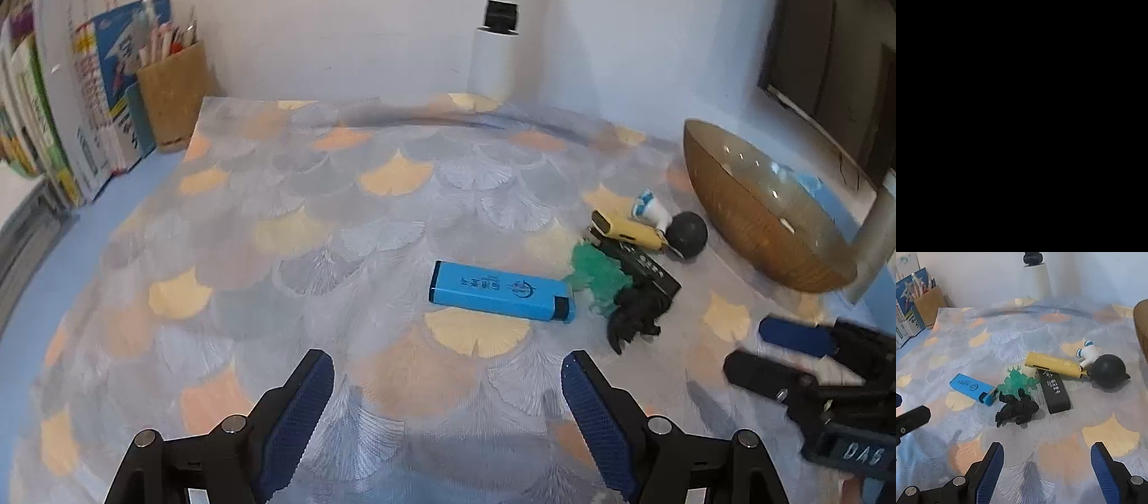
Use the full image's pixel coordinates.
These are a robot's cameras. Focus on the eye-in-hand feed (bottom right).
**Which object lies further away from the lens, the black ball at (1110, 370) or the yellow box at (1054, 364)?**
yellow box

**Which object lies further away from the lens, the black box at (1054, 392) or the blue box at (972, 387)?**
blue box

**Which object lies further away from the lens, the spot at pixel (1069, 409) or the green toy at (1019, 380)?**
green toy at (1019, 380)

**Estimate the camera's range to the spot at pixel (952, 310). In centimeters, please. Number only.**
46.5

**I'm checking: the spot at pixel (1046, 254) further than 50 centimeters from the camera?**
no

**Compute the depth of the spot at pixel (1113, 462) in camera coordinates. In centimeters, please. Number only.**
7.8

